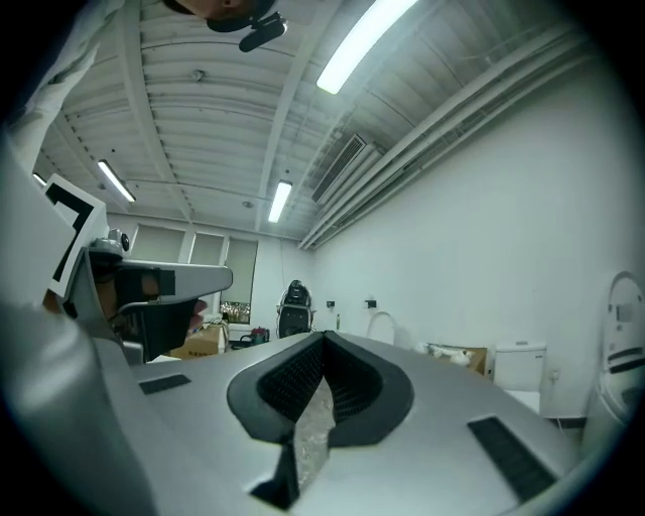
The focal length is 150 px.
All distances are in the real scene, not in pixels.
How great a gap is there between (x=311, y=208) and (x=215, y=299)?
2.907 meters

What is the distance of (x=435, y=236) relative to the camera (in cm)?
130.2

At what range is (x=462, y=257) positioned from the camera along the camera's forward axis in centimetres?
105.2

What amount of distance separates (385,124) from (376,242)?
4.829ft

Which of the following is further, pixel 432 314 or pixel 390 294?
pixel 390 294

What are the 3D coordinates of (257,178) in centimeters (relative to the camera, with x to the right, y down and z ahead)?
(-100.8, -120.6, 206.4)

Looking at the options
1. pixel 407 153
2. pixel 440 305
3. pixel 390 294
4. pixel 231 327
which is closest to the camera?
pixel 440 305

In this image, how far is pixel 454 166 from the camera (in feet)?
3.658

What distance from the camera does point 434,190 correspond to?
132.7 centimetres

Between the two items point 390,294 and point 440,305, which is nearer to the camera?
point 440,305

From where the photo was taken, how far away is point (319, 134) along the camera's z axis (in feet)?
4.801

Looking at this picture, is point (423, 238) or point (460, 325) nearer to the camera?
point (460, 325)

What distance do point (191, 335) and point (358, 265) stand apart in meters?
2.639

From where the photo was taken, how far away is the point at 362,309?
211.8cm

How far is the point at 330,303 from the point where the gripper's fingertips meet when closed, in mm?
2877

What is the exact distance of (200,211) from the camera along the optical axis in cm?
268.2

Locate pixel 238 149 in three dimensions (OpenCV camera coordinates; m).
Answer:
(-1.085, -1.379, 1.548)

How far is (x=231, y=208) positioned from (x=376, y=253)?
9.290 feet

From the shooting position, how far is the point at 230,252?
331.7 centimetres

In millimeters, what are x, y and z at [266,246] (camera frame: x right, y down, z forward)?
(-1425, -288, 3659)

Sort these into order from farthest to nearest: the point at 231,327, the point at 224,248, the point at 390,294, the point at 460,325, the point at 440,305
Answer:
the point at 224,248 > the point at 231,327 > the point at 390,294 > the point at 440,305 > the point at 460,325

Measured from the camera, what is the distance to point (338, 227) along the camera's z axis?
296.2 cm

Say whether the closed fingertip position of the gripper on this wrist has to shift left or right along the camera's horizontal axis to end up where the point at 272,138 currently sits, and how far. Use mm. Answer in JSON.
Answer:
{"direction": "left", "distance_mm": 537}

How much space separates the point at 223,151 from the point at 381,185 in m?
2.165

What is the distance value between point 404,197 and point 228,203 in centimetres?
296.6

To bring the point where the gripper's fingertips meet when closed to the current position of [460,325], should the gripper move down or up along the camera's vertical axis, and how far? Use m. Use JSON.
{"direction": "down", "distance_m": 0.513}

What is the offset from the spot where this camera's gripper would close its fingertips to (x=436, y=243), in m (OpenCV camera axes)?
(1.116, -0.196, 1.183)
